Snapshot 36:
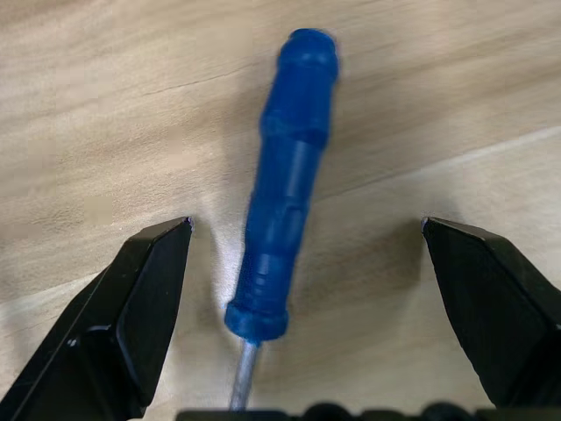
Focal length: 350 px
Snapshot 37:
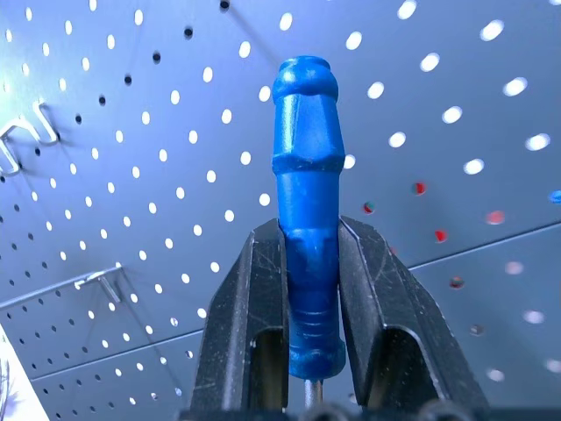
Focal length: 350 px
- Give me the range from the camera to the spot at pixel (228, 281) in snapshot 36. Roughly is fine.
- 109 mm
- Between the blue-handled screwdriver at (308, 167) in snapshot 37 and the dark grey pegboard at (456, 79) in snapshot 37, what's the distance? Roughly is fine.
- 108 mm
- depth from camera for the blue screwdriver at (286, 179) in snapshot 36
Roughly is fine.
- 93 mm
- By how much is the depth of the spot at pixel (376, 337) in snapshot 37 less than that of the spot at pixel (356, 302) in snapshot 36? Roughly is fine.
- 44 mm
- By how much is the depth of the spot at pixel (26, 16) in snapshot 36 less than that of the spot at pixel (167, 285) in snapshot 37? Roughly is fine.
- 115 mm
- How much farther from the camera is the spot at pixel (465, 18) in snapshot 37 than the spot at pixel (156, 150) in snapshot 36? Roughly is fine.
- 36 mm
